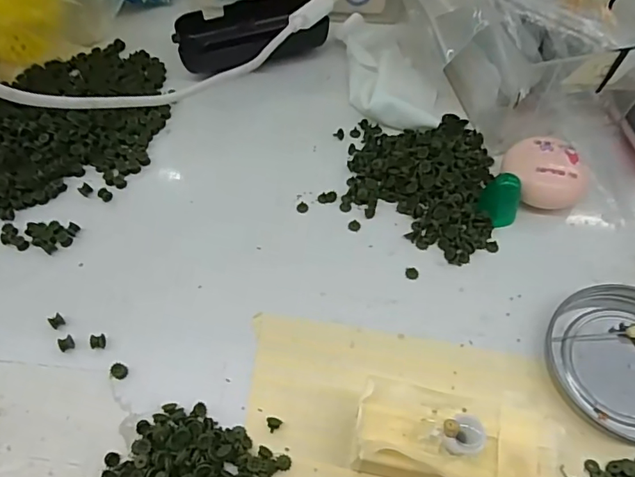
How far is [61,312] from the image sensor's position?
0.874 ft

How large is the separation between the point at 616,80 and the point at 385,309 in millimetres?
185

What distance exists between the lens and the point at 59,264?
0.938 ft

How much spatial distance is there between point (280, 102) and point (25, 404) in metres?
0.250

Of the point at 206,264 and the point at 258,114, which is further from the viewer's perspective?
the point at 258,114

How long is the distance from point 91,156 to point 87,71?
8.9cm

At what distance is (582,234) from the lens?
0.293 meters

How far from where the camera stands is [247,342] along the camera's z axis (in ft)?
0.861

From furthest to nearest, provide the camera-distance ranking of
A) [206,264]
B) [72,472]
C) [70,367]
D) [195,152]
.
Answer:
[195,152] > [206,264] > [70,367] > [72,472]

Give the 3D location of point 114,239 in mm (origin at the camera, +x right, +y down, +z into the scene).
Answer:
(-125, 0, 297)

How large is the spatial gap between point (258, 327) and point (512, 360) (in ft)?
0.435

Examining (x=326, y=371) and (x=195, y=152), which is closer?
(x=326, y=371)

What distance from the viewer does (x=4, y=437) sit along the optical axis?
23.3 centimetres

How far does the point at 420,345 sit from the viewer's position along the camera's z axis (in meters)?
0.262

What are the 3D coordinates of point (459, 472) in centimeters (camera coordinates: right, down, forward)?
(5.7, 9.4, 19.9)

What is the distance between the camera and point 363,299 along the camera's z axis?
10.87 inches

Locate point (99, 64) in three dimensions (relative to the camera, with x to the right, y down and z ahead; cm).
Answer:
(-16.6, -13.2, 37.3)

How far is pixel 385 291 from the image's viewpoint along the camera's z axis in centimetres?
27.9

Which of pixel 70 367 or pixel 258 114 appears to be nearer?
pixel 70 367

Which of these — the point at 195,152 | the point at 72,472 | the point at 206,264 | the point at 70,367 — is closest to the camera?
the point at 72,472

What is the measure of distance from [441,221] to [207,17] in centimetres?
23.8

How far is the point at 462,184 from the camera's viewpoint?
0.310 metres

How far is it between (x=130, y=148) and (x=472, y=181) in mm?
222
